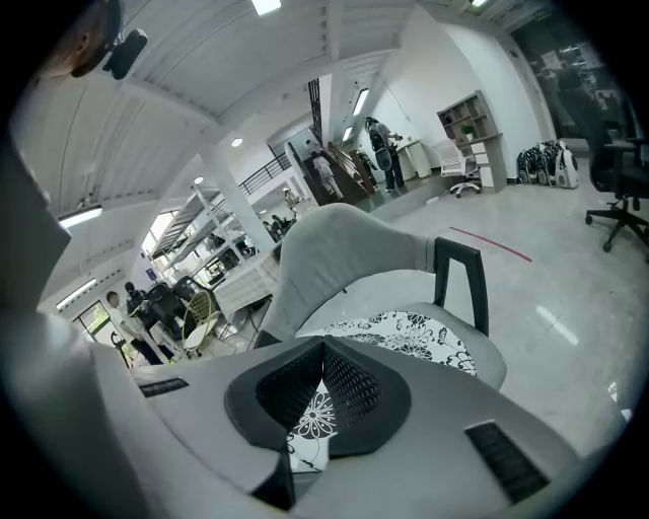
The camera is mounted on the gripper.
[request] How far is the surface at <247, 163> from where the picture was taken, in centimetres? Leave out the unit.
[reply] 668
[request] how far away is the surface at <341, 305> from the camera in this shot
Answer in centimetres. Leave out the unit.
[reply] 131
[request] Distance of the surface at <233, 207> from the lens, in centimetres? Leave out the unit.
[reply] 215
